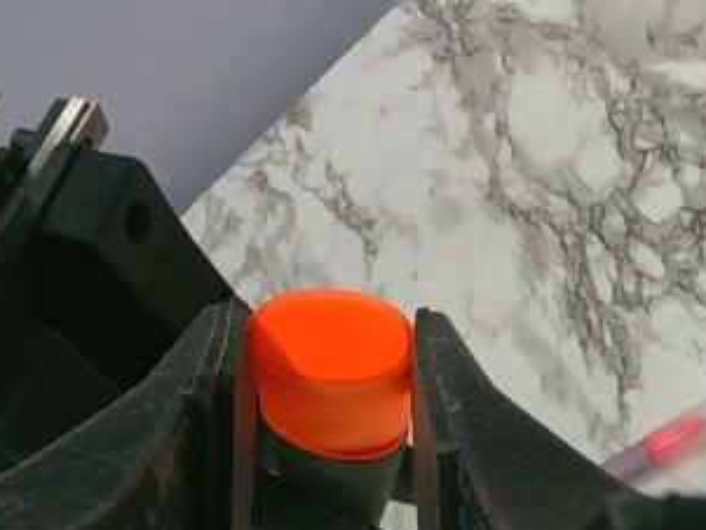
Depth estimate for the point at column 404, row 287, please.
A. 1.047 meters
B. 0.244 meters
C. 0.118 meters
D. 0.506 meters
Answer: D
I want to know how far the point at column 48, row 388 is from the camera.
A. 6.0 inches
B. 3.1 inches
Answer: A
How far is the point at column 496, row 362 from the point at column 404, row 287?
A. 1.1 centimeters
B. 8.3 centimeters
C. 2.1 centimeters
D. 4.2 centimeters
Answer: B
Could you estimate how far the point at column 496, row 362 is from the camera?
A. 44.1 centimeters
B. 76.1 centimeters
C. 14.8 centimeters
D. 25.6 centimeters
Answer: A
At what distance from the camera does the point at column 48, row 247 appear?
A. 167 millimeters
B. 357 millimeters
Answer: A
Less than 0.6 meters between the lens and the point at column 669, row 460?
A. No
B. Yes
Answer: B
